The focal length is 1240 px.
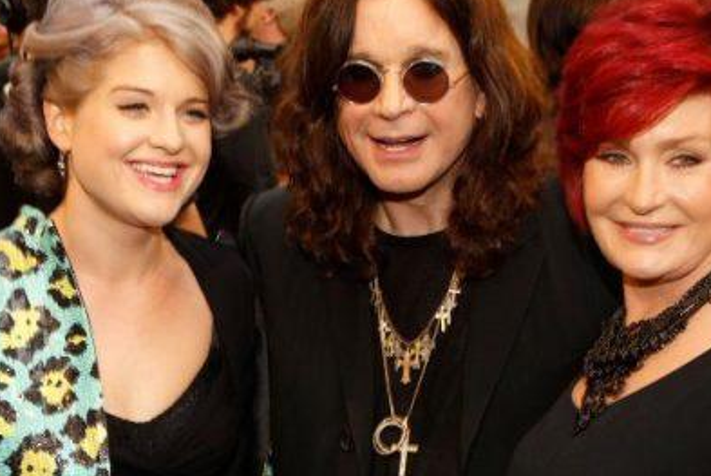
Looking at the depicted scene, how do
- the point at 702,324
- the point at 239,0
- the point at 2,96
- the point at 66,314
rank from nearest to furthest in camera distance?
the point at 702,324 → the point at 66,314 → the point at 2,96 → the point at 239,0

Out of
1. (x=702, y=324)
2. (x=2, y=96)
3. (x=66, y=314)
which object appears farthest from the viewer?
(x=2, y=96)

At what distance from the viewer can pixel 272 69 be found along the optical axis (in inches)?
172

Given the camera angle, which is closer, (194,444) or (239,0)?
(194,444)

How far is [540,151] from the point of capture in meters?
2.52

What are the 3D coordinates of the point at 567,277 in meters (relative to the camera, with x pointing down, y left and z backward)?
(0.08, -0.41, -2.37)

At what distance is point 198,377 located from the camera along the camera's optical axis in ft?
7.89

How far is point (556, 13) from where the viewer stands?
381 centimetres

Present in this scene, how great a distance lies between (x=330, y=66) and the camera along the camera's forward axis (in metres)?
2.43

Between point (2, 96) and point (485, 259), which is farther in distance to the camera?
point (2, 96)

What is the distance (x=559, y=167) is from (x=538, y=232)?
0.33 meters

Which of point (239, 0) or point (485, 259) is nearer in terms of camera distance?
point (485, 259)

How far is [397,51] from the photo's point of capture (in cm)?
236

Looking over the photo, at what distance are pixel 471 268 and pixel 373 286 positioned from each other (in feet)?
0.74

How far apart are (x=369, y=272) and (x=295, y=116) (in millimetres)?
375

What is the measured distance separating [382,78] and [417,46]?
9cm

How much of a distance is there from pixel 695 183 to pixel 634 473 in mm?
438

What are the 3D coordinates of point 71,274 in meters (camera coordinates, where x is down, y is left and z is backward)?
(0.07, 0.53, -2.35)

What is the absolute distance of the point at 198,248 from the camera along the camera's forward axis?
2624 mm

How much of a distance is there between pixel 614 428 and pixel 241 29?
2.89 metres

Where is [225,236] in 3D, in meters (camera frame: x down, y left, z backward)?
(0.00, 0.34, -3.26)

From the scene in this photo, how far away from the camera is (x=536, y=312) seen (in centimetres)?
233

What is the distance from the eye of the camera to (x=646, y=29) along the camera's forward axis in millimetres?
1860
